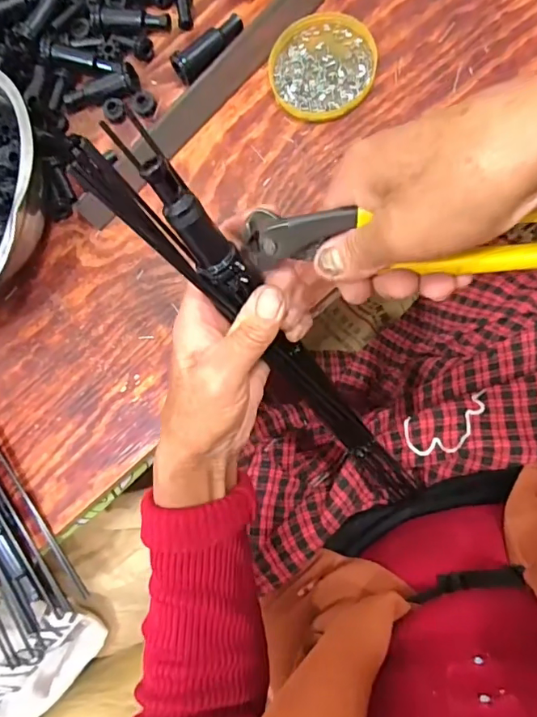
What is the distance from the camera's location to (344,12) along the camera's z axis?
1.275 feet

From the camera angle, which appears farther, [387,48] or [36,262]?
[36,262]

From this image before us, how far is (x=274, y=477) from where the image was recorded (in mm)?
477

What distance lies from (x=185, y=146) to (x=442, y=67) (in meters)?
0.212

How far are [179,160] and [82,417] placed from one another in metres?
0.228

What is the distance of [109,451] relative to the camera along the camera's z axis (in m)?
0.385

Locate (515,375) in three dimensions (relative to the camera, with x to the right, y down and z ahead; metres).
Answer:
(0.250, 0.017, 0.486)

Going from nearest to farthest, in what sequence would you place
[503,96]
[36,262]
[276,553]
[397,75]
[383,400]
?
[503,96] → [397,75] → [36,262] → [276,553] → [383,400]

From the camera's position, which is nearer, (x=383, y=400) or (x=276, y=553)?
(x=276, y=553)

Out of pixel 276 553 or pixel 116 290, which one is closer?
pixel 116 290

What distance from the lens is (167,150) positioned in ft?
1.320

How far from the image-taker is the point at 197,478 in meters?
0.295

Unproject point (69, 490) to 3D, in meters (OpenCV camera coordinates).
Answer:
(-0.161, 0.106, 0.388)

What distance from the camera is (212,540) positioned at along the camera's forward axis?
0.300 m

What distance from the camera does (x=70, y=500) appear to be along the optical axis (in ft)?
1.272

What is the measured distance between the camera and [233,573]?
1.035 ft

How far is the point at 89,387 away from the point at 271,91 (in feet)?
0.934

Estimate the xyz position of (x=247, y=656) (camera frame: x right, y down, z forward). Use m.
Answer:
(-0.014, 0.196, 0.316)

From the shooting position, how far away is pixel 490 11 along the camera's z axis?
0.369 metres

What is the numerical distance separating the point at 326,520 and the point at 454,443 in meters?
0.146

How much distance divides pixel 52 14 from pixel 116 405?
1.134 feet

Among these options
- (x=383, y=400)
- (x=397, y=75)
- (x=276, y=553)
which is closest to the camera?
(x=397, y=75)

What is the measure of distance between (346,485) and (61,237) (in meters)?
0.342
